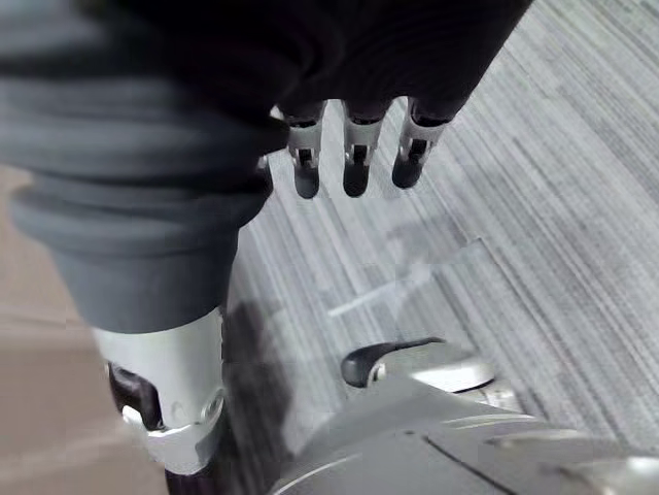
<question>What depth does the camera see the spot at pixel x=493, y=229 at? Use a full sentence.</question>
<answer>In this image, the depth of the spot at pixel x=493, y=229 is roughly 58.3 cm.</answer>
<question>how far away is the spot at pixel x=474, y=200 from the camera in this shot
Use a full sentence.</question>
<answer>The distance between the lens and the spot at pixel x=474, y=200 is 60.5 cm.</answer>
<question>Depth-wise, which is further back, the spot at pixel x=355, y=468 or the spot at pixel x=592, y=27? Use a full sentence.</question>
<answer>Between the spot at pixel x=592, y=27 and the spot at pixel x=355, y=468, the one that lies farther from the camera is the spot at pixel x=592, y=27.</answer>
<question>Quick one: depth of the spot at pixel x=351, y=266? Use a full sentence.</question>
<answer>The estimated depth of the spot at pixel x=351, y=266 from the camera is 61.2 cm.</answer>
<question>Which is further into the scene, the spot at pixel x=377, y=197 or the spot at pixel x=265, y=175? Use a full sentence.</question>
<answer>Comparing the spot at pixel x=265, y=175 and the spot at pixel x=377, y=197, the more distant object is the spot at pixel x=377, y=197.</answer>
